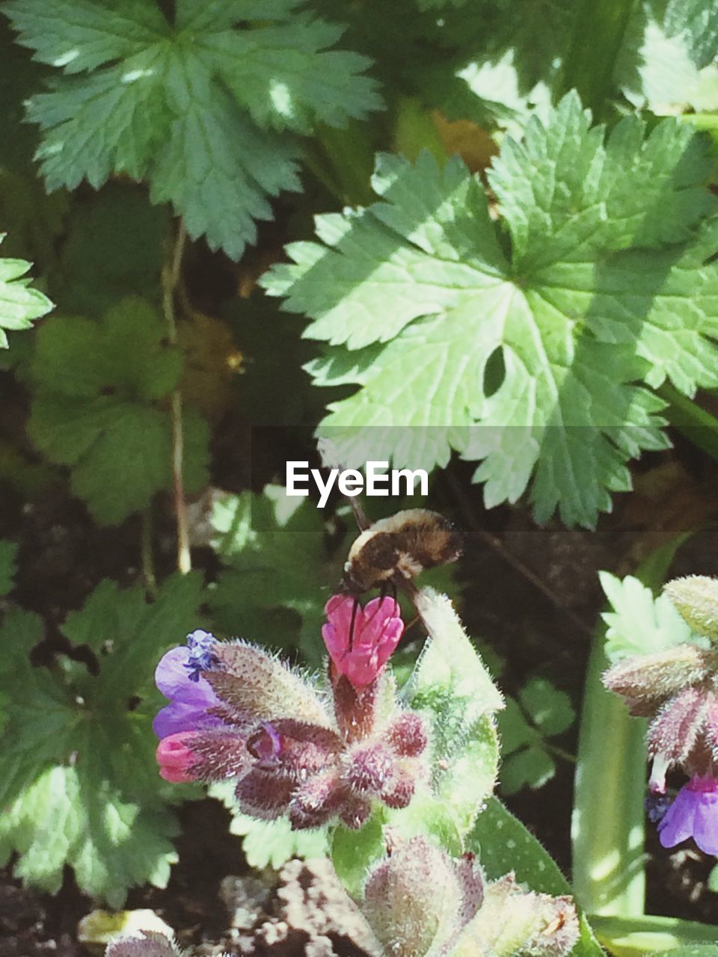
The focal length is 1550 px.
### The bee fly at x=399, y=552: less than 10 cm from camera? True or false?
False

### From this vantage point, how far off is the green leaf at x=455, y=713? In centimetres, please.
Around 15.0 cm

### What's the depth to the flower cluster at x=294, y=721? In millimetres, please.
Around 142 mm

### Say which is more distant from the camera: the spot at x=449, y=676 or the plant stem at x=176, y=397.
The plant stem at x=176, y=397

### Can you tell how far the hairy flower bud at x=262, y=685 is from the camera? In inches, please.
Around 5.6 in

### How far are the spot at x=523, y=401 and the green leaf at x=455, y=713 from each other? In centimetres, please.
Around 3.9 cm

